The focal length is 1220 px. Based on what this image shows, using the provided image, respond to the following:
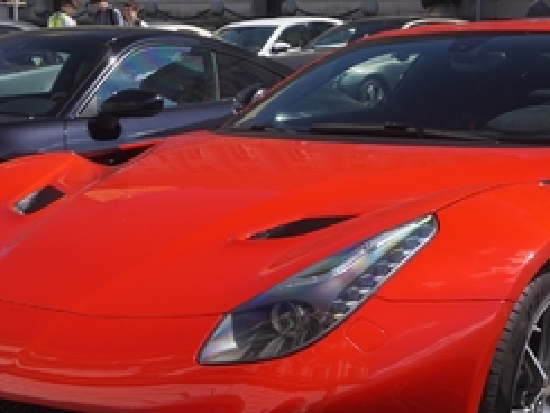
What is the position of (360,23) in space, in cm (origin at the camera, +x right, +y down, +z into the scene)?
(124, -266, 1807)

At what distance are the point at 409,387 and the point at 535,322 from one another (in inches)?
18.4

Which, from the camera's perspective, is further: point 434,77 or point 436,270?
point 434,77

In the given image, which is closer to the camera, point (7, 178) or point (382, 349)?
point (382, 349)

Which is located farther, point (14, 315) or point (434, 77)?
point (434, 77)

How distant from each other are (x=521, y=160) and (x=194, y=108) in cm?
315

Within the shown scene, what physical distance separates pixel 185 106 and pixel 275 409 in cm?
404

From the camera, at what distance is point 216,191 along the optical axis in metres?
3.43

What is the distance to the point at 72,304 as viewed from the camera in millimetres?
2923

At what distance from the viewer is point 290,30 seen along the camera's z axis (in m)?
17.9

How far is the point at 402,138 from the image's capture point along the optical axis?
3.94m

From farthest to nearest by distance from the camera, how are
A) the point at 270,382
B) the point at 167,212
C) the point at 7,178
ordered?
the point at 7,178 > the point at 167,212 > the point at 270,382

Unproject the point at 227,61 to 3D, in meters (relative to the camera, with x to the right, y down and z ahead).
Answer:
(-0.27, -0.81, 6.97)

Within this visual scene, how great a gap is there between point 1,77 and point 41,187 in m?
2.64

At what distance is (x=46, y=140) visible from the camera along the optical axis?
5723mm

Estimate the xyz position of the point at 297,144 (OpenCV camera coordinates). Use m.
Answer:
(0.07, -0.20, 3.96)

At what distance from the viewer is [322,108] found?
4328 millimetres

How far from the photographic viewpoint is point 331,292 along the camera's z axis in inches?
109

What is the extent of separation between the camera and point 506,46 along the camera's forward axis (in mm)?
4287

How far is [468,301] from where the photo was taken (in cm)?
281

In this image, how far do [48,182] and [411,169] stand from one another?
1.17 m

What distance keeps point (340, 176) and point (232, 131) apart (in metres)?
0.97

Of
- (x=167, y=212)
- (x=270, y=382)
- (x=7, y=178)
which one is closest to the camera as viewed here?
(x=270, y=382)
